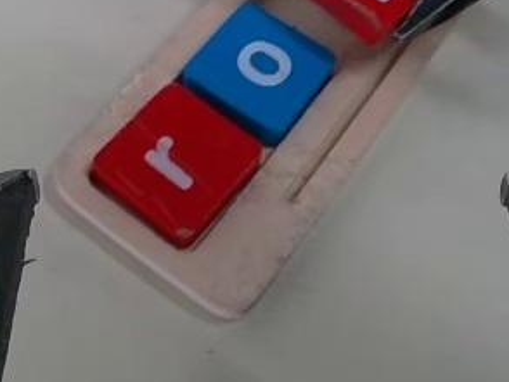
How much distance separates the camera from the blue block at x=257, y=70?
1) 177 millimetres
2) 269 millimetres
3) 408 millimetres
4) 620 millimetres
1) 177 millimetres
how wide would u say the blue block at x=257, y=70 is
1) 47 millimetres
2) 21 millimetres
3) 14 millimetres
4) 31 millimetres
4) 31 millimetres
